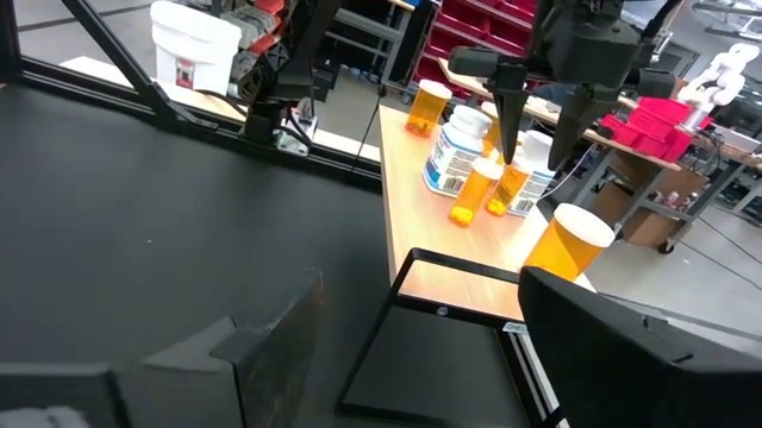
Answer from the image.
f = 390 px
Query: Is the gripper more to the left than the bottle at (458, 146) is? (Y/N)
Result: Y
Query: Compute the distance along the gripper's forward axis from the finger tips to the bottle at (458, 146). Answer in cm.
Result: 27.3
